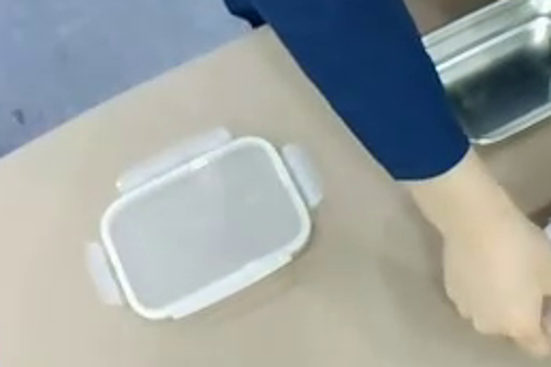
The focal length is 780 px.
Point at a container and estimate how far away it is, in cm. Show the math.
Location: (208, 218)
Opposite edges: (92, 277), (310, 168)
Span in pixels = √((310 − 92)² + (277 − 168)²) = 244 px
Physical span ≈ 23.4 cm
Distance = focal length × physical span / span in pixels = 780 × 23.4 / 244 = 74.8 cm
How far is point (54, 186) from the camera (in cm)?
73.5
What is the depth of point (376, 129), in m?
0.58
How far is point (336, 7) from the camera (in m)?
0.53
